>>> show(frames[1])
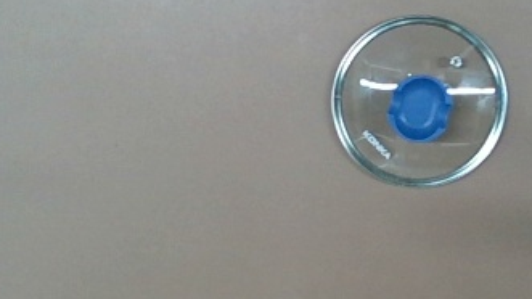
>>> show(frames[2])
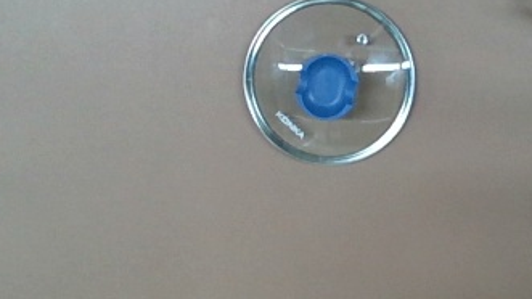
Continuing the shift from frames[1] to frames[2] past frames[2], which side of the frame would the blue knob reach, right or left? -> left
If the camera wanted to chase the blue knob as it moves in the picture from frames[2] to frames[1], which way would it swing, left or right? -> right
